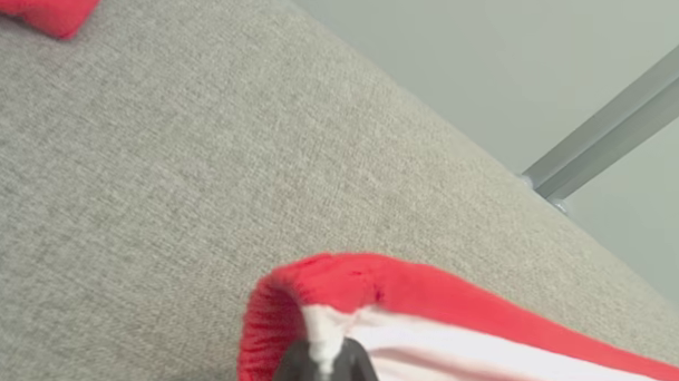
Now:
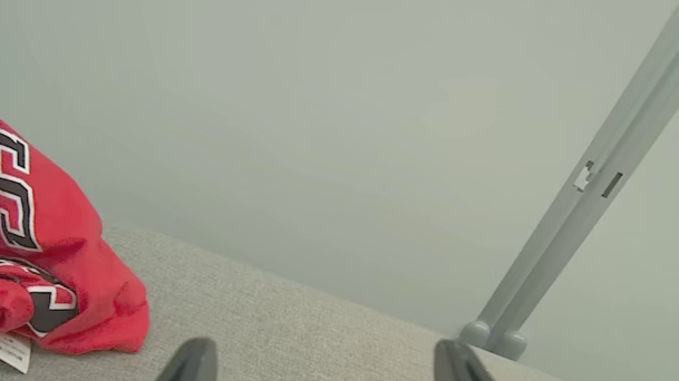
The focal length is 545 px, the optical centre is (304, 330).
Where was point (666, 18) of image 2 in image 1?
out of view
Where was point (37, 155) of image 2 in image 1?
out of view
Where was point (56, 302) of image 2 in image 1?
out of view
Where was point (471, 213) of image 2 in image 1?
[573, 30]
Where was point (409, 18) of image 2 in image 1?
out of view
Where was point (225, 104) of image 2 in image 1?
out of view
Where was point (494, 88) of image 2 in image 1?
out of view
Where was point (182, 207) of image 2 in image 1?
out of view
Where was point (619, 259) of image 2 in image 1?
out of view
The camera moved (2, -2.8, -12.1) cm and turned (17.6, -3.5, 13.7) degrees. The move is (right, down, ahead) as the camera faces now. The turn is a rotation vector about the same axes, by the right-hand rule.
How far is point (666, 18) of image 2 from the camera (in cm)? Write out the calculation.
Same point in image 1: out of view, so can't triangulate
Depth by eye ≈ 53.6 cm
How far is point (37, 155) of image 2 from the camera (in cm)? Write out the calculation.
Same point in image 1: out of view, so can't triangulate
Depth by eye ≈ 28.3 cm
